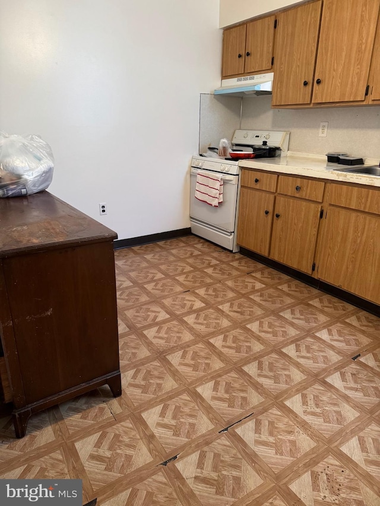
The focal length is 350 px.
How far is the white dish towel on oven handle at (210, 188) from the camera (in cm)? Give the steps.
Edges: (209, 172), (209, 205)
Actual size ≈ 32.7 cm
Apparent size = 205 − 172 = 33 px
Distance = focal length × actual size ÷ apparent size = 350 × 32.7 ÷ 33 = 346.8 cm
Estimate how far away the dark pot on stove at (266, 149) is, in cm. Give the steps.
Edges: (253, 150), (280, 149)
Actual size ≈ 26.4 cm
Apparent size = √((280 − 253)² + (150 − 149)²) = 27 px
Distance = focal length × actual size ÷ apparent size = 350 × 26.4 ÷ 27 = 342.2 cm
